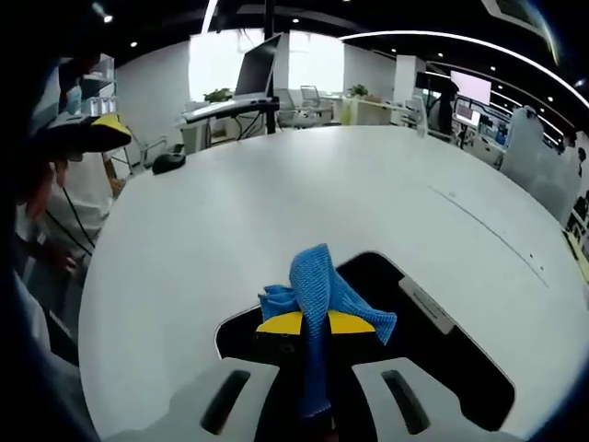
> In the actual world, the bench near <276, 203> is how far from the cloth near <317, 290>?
0.158 metres
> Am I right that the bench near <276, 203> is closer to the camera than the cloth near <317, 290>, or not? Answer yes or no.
no
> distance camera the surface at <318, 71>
3.703 metres
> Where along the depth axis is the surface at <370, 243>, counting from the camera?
0.192 metres
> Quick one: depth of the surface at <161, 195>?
0.278 metres
